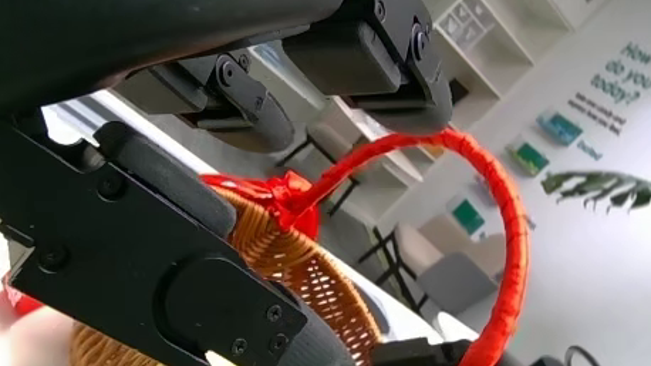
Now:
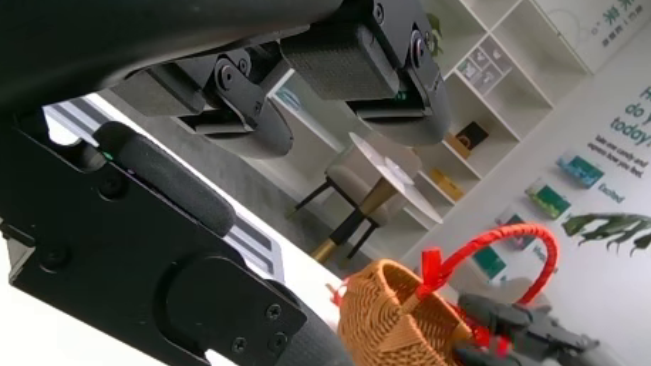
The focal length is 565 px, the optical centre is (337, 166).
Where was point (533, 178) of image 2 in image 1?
[513, 135]
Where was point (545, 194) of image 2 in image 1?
[524, 151]
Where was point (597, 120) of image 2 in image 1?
[578, 77]
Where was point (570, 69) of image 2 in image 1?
[552, 25]
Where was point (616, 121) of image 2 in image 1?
[596, 78]
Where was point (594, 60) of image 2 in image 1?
[577, 16]
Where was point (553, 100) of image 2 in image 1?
[534, 57]
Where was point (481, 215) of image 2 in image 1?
[460, 172]
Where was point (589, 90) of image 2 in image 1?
[570, 47]
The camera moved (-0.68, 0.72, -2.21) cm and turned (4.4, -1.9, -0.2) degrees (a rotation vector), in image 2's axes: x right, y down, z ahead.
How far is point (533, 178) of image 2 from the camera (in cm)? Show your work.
Same point in image 1: (513, 135)
Lens distortion: small
With the camera's turn undone = (513, 135) rotated by (-4.4, 1.9, 0.2) degrees = (534, 179)
Parallax in x = 534 - 533 = 1 px, too small to triangulate
Estimated depth: about 372.5 cm
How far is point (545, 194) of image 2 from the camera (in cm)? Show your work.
Same point in image 1: (524, 151)
Lens distortion: small
With the camera's turn undone = (524, 151) rotated by (-4.4, 1.9, 0.2) degrees = (545, 195)
Parallax in y = 195 - 194 = 1 px, too small to triangulate
Estimated depth: about 358.1 cm
